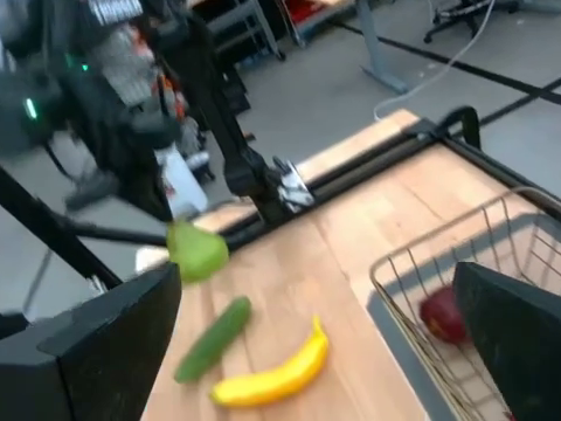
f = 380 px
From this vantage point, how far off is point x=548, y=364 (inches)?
2.9 in
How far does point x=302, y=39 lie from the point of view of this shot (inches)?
170.2 in
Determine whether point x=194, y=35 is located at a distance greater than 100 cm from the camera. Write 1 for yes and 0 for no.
0
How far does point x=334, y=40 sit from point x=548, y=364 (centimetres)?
442.5 cm
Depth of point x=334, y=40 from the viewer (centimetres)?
405.6 cm
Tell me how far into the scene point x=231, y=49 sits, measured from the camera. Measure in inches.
161.3 in
